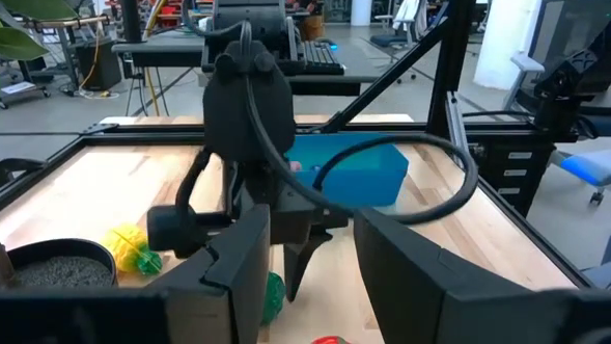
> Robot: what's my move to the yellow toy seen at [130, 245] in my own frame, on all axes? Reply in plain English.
Looks like 202 mm to the left, 190 mm down and 262 mm forward.
